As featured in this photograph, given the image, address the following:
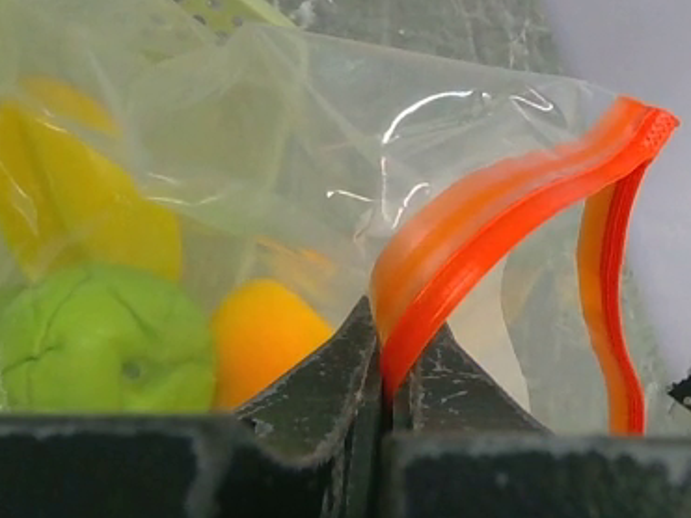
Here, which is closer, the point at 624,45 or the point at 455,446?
the point at 455,446

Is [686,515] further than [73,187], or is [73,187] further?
[73,187]

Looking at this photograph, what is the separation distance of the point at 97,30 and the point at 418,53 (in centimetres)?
31.4

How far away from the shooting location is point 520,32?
73.5cm

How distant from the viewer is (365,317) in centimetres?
12.1

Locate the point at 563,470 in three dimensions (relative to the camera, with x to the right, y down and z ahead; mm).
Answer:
(10, 10, 33)

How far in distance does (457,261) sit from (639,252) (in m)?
0.746

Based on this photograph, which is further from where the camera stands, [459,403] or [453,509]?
[459,403]

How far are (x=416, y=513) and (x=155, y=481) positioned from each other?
1.2 cm

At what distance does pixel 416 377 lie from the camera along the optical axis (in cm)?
9.5

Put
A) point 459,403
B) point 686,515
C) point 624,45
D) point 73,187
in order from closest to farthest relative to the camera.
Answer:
point 686,515 → point 459,403 → point 73,187 → point 624,45

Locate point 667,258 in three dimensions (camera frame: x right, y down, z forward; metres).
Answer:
(0.349, 0.000, 0.756)

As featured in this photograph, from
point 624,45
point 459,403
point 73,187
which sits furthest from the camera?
point 624,45

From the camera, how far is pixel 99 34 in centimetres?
36.1

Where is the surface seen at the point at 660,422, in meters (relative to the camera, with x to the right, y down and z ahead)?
(0.303, 0.158, 0.682)

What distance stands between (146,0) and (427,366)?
330 mm

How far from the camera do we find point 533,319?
1.940ft

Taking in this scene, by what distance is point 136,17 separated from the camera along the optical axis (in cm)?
37.1

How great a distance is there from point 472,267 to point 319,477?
0.056 m

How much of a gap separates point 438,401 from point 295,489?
0.043 m

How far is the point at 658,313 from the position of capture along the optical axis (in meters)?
0.757

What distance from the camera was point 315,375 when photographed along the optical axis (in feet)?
0.320

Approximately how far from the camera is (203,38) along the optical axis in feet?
1.262
